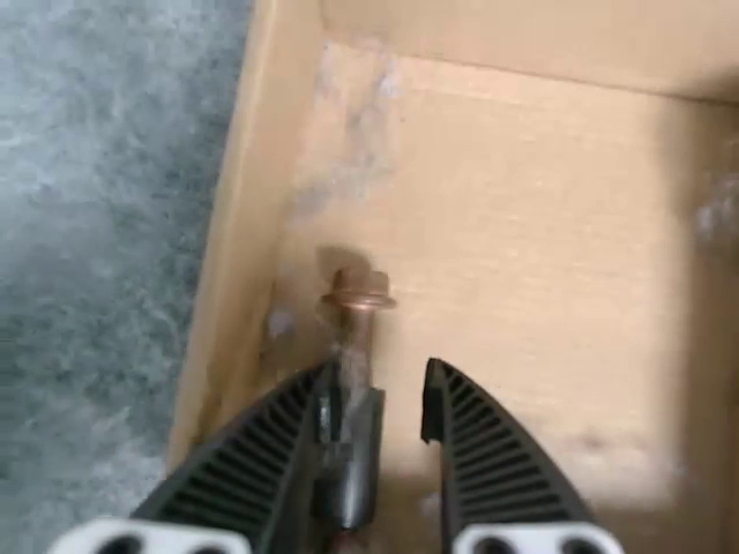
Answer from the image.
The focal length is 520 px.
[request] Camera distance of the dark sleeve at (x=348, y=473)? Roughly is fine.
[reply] 5 inches.
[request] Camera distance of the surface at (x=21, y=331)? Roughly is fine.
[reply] 6 inches.
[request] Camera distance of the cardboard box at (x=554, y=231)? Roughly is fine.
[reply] 7 inches.
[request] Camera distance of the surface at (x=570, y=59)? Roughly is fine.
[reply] 7 inches.
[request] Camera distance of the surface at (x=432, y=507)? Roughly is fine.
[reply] 6 inches.
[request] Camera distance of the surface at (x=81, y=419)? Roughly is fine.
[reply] 6 inches.
